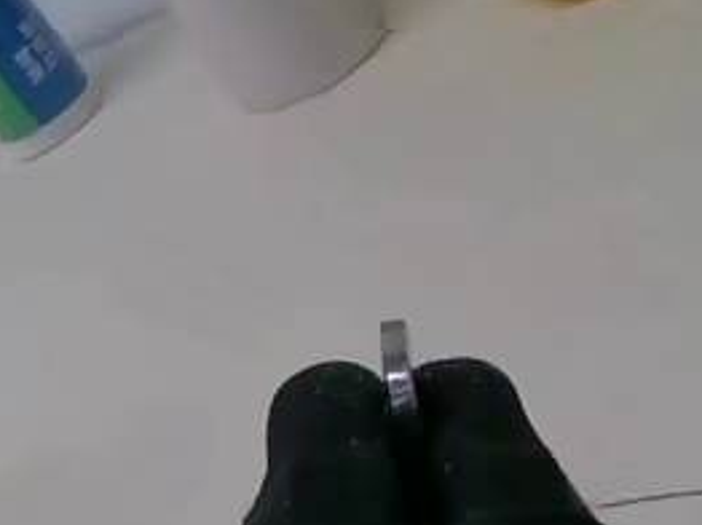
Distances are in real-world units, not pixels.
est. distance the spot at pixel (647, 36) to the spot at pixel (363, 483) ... 322 mm
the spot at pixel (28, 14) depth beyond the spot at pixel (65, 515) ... 197 mm
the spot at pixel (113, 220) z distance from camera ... 458 mm
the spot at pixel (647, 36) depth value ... 368 mm
